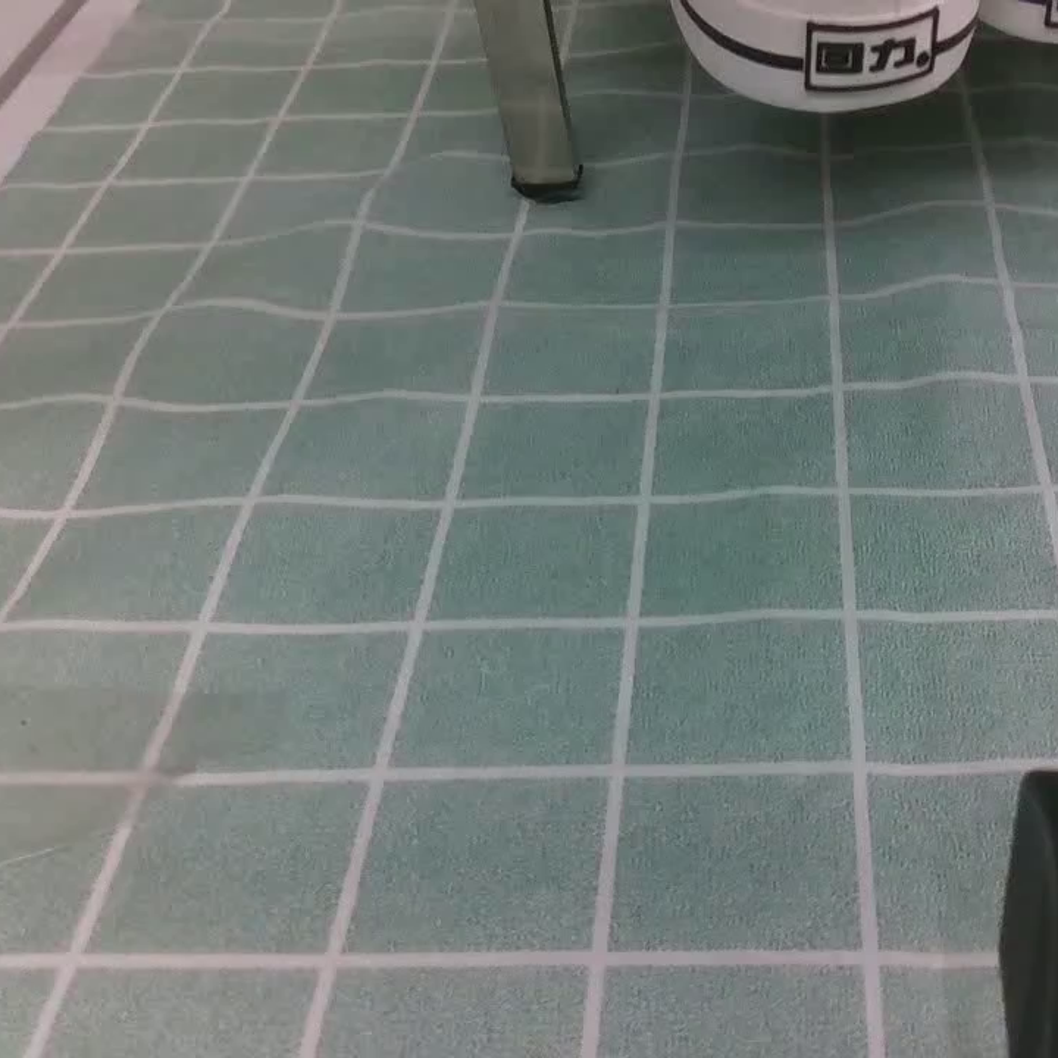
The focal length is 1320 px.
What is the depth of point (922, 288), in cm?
36.8
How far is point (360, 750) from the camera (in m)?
0.269
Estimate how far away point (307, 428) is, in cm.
34.3
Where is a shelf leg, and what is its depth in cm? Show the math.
Pixel: (526, 102)
Edges: (496, 105), (566, 91)
Apparent span = √((566 − 496)² + (105 − 91)²) = 71 px
Actual span ≈ 2.2 cm
Depth = focal length × actual span / apparent span = 1320 × 2.2 / 71 = 40.9 cm
